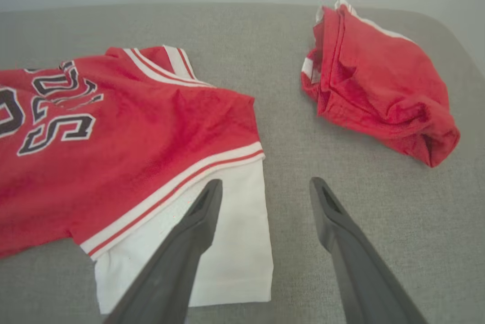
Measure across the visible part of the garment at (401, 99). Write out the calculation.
Actual size ≈ 16.1 cm
Opposite edges: (315, 48), (460, 134)
Size in the image = √((460 − 315)² + (134 − 48)²) = 169 px
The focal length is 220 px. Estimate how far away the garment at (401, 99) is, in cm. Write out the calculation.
Depth = focal length × actual size ÷ size in the image = 220 × 16.1 ÷ 169 = 21.0 cm
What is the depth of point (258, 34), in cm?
30.2
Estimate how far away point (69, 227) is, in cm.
17.2
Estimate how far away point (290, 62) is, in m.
0.28
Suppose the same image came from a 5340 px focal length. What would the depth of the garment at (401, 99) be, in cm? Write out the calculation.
Depth = focal length × actual size ÷ size in the image = 5340 × 16.1 ÷ 169 = 508.7 cm
